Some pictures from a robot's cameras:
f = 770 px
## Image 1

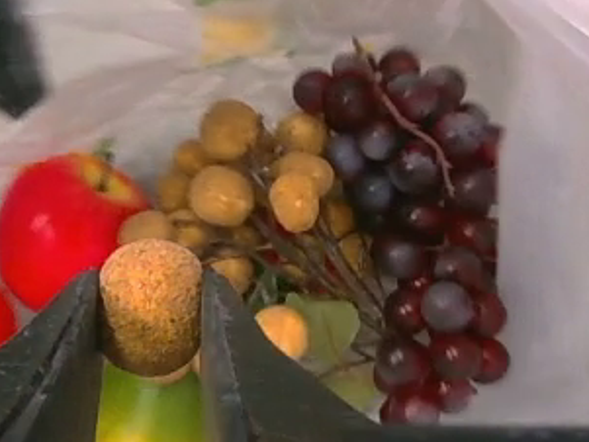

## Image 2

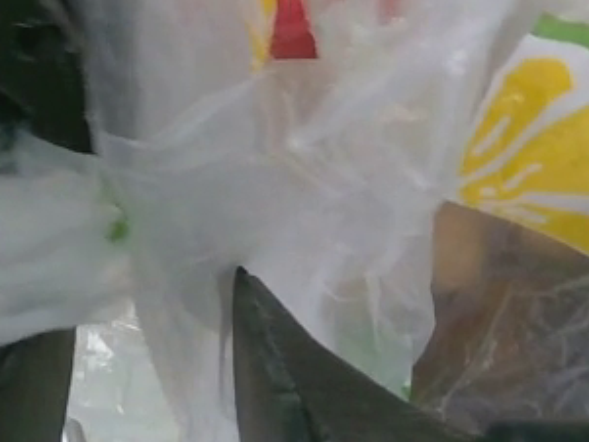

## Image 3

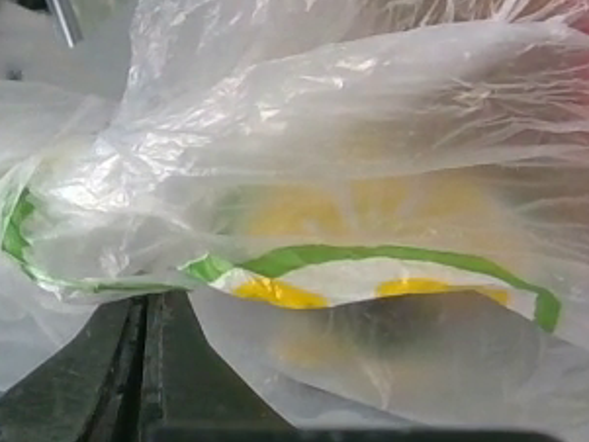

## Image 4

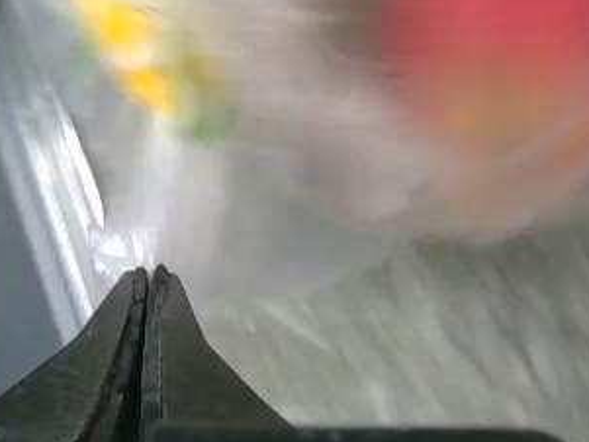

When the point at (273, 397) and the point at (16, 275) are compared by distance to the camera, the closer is the point at (273, 397).
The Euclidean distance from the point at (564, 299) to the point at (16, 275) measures 39.8 centimetres.
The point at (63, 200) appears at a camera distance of 49.7 centimetres.
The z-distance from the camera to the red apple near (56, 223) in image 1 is 33.0 centimetres.
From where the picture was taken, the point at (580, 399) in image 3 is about 27.6 centimetres away.
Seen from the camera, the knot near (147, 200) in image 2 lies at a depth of 13.4 centimetres.
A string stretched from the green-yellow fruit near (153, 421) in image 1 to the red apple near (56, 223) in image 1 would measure 9.6 centimetres.
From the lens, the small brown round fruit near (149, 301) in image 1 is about 14.0 centimetres away.
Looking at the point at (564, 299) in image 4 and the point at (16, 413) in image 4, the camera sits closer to the point at (16, 413) in image 4.
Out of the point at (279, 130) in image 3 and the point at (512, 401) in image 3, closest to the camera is the point at (279, 130) in image 3.
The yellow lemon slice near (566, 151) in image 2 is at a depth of 21.1 centimetres.
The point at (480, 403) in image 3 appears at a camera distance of 29.2 centimetres.
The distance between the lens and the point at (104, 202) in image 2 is 12.5 centimetres.
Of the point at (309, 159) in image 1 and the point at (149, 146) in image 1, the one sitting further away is the point at (149, 146) in image 1.
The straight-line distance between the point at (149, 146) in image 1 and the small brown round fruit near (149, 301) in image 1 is 28.7 centimetres.
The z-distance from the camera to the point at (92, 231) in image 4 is 47.7 centimetres.
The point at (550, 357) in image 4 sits 29.5 centimetres from the camera.
